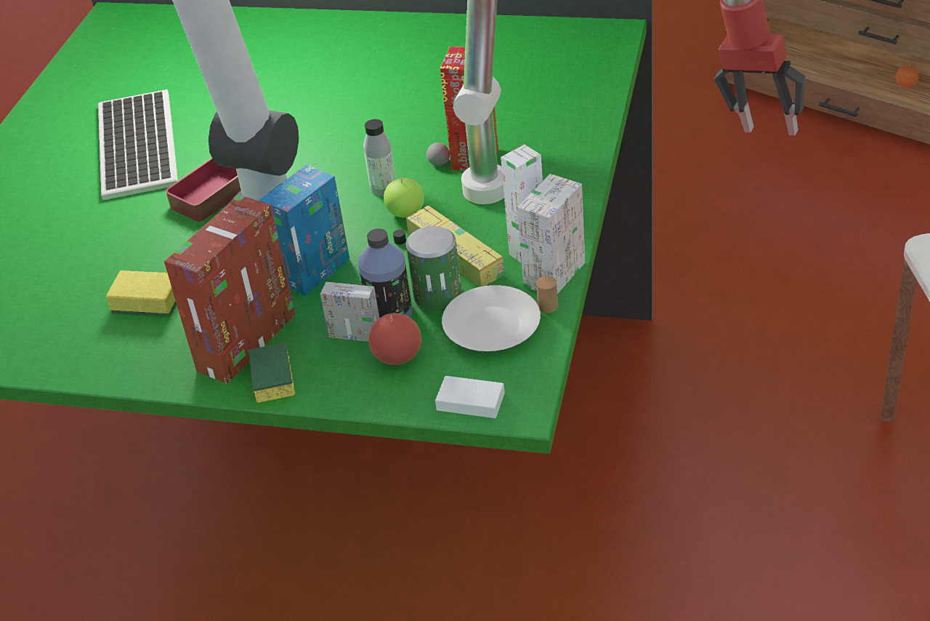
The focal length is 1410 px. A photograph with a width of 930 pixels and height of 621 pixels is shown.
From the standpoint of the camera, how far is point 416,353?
205.3cm

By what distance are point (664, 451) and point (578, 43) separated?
854 millimetres

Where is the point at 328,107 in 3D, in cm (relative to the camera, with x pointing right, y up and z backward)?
(-24.9, 36.8, -256.6)

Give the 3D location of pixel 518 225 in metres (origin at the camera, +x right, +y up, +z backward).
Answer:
(0.081, 0.128, -2.137)

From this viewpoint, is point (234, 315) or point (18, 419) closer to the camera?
point (234, 315)

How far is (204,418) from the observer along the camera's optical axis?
6.653 feet

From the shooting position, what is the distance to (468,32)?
2.12 metres

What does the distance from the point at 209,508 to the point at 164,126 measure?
0.82 metres

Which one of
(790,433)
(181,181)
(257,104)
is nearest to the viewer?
(257,104)

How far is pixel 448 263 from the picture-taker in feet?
6.78

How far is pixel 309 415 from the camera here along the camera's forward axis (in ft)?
6.49

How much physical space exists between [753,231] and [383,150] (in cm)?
139.7

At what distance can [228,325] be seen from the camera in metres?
2.00

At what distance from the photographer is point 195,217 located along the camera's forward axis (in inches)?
92.04

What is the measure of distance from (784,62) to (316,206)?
0.71 meters

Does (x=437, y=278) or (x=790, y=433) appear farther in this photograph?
(x=790, y=433)

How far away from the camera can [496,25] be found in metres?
2.73

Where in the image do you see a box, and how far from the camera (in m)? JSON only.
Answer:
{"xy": [468, 248], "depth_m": 2.164}
